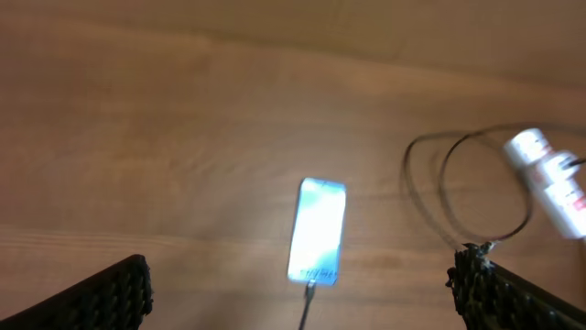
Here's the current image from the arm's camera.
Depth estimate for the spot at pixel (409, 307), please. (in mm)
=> It's about 465 millimetres away.
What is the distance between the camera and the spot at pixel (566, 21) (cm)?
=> 50.5 centimetres.
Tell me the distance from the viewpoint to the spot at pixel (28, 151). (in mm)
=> Depth: 451 millimetres.
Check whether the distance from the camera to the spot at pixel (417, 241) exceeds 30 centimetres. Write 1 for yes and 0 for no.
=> 1
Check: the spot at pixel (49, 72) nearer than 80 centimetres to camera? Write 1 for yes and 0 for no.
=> 1
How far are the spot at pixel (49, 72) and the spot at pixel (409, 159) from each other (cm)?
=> About 63.8 centimetres, straight-line.
